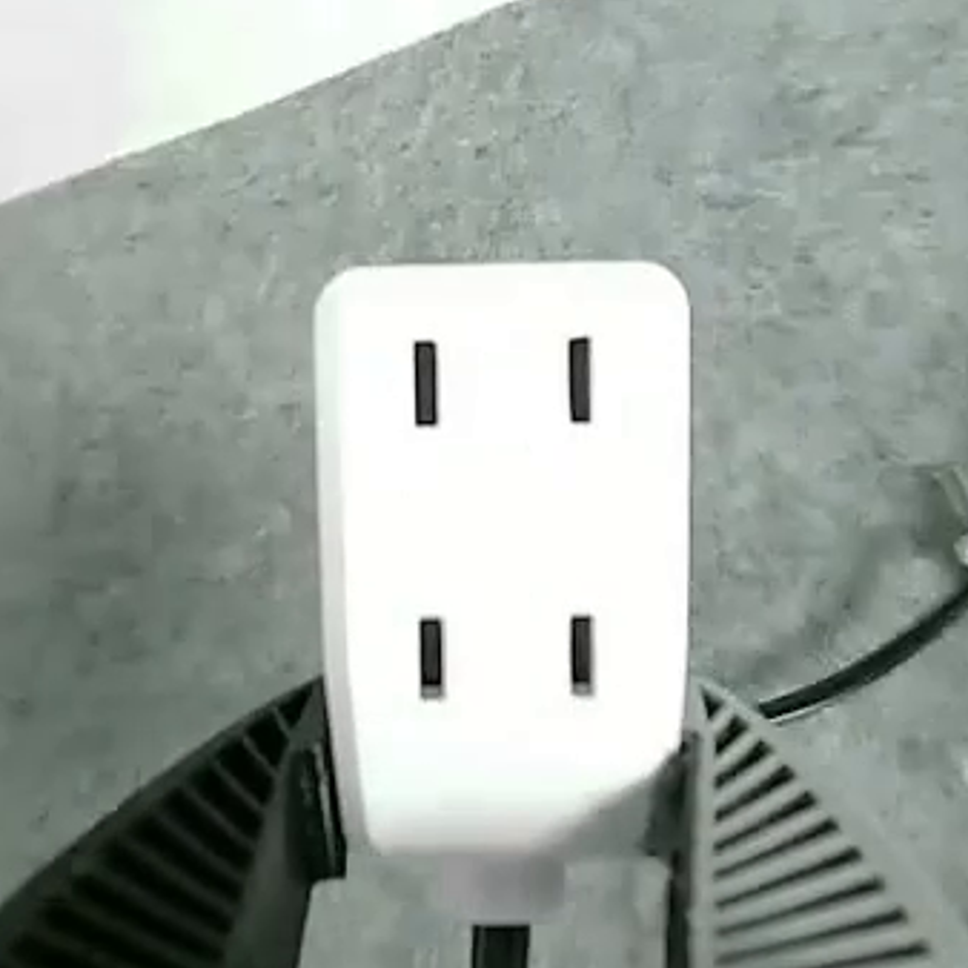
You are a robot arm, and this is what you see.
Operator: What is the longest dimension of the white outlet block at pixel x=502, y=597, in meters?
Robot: 0.053 m, roughly.
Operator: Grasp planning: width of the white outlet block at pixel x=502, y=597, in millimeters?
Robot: About 32 mm, judging by the image.
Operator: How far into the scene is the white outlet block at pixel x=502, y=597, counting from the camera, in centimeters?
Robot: Close to 11.2 cm.
